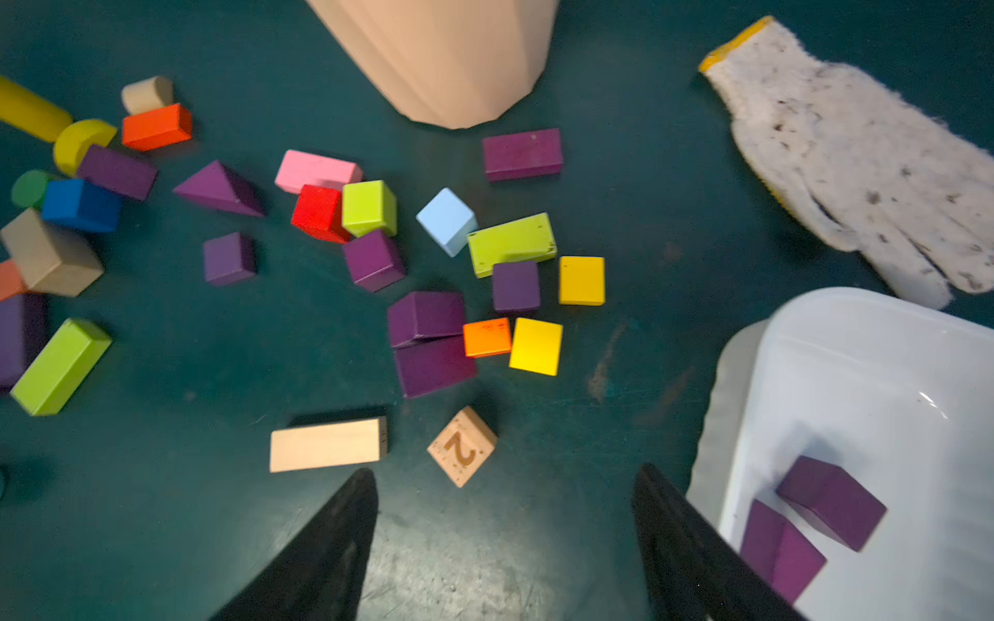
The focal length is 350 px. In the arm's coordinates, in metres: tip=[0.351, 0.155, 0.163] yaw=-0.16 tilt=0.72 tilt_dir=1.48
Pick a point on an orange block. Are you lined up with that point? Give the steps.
Orange block: pixel (486, 337)
Going straight down, the gripper lands at: (512, 431)
Gap right in the picture: about -0.016 m
Gap up in the picture: about 0.056 m
Picture right, in the arm's axes = (cos(yaw), sin(yaw)) = (cos(-0.16), sin(-0.16)) = (0.987, -0.159)
Picture up, in the arm's axes = (-sin(yaw), cos(yaw)) = (0.159, 0.987)
Move = gap right * picture right + gap up * picture up = -0.016 * (0.987, -0.159) + 0.056 * (0.159, 0.987) = (-0.007, 0.058) m
Target = tip + move = (0.351, 0.155) + (-0.007, 0.058) = (0.344, 0.213) m
Distance to move = sqrt((-0.007)^2 + 0.058^2) = 0.058 m
Lined up (within 0.02 m)? 0.058 >= 0.02, so no
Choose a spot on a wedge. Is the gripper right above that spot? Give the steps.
Wedge: pixel (217, 191)
Going straight down, the gripper lands at: (512, 431)
Gap right in the picture: about -0.224 m
Gap up in the picture: about 0.160 m
Picture right, in the arm's axes = (cos(yaw), sin(yaw)) = (cos(-0.16), sin(-0.16)) = (0.987, -0.159)
Picture up, in the arm's axes = (-sin(yaw), cos(yaw)) = (0.159, 0.987)
Move = gap right * picture right + gap up * picture up = -0.224 * (0.987, -0.159) + 0.160 * (0.159, 0.987) = (-0.196, 0.194) m
Target = tip + move = (0.351, 0.155) + (-0.196, 0.194) = (0.155, 0.349) m
Distance to move = sqrt((-0.196)^2 + 0.194^2) = 0.276 m
Lined up (within 0.02 m)? 0.276 >= 0.02, so no
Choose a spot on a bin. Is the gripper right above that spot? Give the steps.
Bin: pixel (886, 377)
Going straight down, the gripper lands at: (512, 431)
Gap right in the picture: about 0.243 m
Gap up in the picture: about 0.034 m
Picture right, in the arm's axes = (cos(yaw), sin(yaw)) = (cos(-0.16), sin(-0.16)) = (0.987, -0.159)
Picture up, in the arm's axes = (-sin(yaw), cos(yaw)) = (0.159, 0.987)
Move = gap right * picture right + gap up * picture up = 0.243 * (0.987, -0.159) + 0.034 * (0.159, 0.987) = (0.245, -0.005) m
Target = tip + move = (0.351, 0.155) + (0.245, -0.005) = (0.596, 0.150) m
Distance to move = sqrt(0.245^2 + (-0.005)^2) = 0.245 m
Lined up (within 0.02 m)? 0.245 >= 0.02, so no
